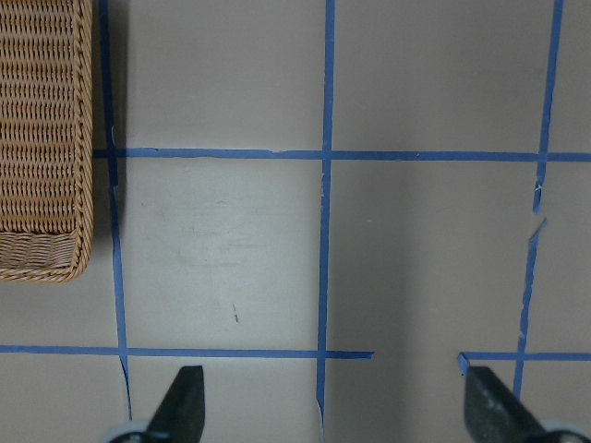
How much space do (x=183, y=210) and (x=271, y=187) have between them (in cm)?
10.5

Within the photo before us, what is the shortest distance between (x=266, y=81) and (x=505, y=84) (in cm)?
26.0

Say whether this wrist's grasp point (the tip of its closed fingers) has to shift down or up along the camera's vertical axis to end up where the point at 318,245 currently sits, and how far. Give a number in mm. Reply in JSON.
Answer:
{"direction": "up", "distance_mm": 29}

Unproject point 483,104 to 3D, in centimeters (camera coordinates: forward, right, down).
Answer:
(46.8, 20.1, -12.7)

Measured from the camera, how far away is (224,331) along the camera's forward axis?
1.694 feet

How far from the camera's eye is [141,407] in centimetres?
53.5

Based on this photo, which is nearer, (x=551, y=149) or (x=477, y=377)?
(x=477, y=377)

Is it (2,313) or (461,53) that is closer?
(461,53)

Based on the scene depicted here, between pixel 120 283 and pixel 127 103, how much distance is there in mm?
209

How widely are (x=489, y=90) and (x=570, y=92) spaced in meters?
0.088

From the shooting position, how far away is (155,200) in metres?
0.490

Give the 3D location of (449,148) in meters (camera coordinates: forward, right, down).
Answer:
(0.476, 0.167, -0.081)

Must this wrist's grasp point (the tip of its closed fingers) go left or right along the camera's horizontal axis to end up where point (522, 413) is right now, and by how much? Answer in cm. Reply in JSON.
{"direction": "right", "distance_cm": 4.8}

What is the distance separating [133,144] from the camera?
47.9 cm

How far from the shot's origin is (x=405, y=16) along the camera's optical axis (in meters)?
0.453

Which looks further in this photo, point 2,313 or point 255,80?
point 2,313

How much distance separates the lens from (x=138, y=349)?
1.711 feet

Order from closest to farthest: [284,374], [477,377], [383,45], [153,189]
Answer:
1. [477,377]
2. [383,45]
3. [153,189]
4. [284,374]

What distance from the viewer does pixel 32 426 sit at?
541 millimetres

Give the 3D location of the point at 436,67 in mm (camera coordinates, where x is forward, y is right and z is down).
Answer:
(462, 148, -166)

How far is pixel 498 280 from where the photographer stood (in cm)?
50.1

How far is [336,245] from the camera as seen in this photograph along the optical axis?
1.630ft

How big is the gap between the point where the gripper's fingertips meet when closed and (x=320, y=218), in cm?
33.7

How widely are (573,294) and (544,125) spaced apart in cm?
20.4

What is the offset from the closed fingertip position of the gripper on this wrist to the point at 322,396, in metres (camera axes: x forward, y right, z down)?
(0.369, 0.017, 0.160)

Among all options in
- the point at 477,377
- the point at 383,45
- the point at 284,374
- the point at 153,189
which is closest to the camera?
the point at 477,377

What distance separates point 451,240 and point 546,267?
0.385 feet
